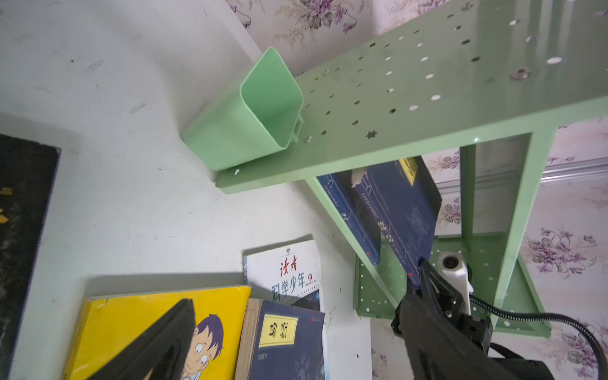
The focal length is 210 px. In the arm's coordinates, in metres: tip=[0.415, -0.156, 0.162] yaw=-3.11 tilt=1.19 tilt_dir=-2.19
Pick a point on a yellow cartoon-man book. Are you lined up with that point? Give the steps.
Yellow cartoon-man book: pixel (115, 318)
Going straight down, the gripper lands at: (146, 296)
Gap right in the picture ~ -0.016 m
Gap up in the picture ~ -0.011 m
Picture right, in the arm's axes = (cos(yaw), sin(yaw)) = (cos(-3.11), sin(-3.11)) = (-1.000, -0.032)
Picture up, in the arm's axes = (-sin(yaw), cos(yaw)) = (0.032, -1.000)
Move = gap right * picture right + gap up * picture up = -0.016 * (-1.000, -0.032) + (-0.011) * (0.032, -1.000) = (0.016, 0.012) m
Goal = tip + move = (0.415, -0.156) + (0.016, 0.012) = (0.431, -0.144) m
Length of the move = sqrt(0.016**2 + 0.012**2) = 0.02000 m
Lined up (within 0.02 m)? 0.02000 >= 0.02, so no
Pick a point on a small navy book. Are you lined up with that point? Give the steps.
Small navy book: pixel (345, 198)
Going straight down, the gripper lands at: (146, 296)
Gap right in the picture ~ 0.119 m
Gap up in the picture ~ 0.083 m
Picture right, in the arm's axes = (cos(yaw), sin(yaw)) = (cos(-3.11), sin(-3.11)) = (-1.000, -0.032)
Picture up, in the arm's axes = (-sin(yaw), cos(yaw)) = (0.032, -1.000)
Move = gap right * picture right + gap up * picture up = 0.119 * (-1.000, -0.032) + 0.083 * (0.032, -1.000) = (-0.116, -0.087) m
Goal = tip + move = (0.415, -0.156) + (-0.116, -0.087) = (0.299, -0.243) m
Length of the move = sqrt((-0.116)**2 + (-0.087)**2) = 0.145 m
Lined up (within 0.02 m)? 0.145 >= 0.02, so no
